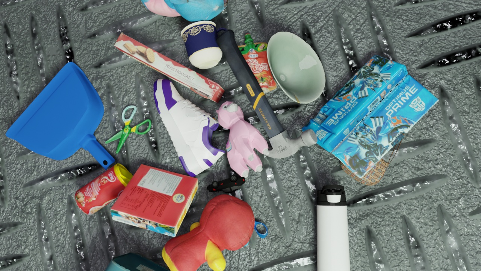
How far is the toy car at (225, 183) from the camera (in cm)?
79.0
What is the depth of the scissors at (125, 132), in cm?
85.0
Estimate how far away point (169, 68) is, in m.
0.80
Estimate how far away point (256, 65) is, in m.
0.80
